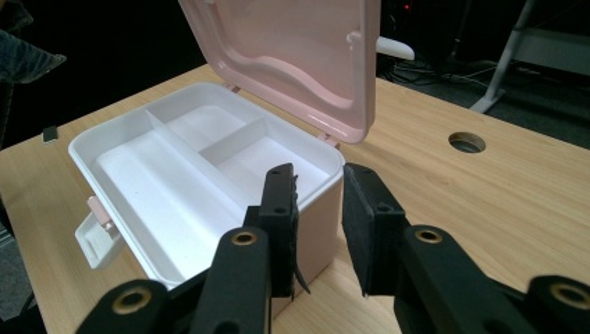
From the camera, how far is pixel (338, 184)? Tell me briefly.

It's 22.9 centimeters away.

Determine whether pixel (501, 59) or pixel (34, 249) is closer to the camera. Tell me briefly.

pixel (34, 249)

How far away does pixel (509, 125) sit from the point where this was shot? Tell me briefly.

Approximately 45.8 centimeters.

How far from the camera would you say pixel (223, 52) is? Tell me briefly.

It's about 33.9 centimeters away.

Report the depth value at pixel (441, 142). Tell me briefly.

44.0 centimeters from the camera.

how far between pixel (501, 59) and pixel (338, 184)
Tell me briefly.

~166.8 centimeters

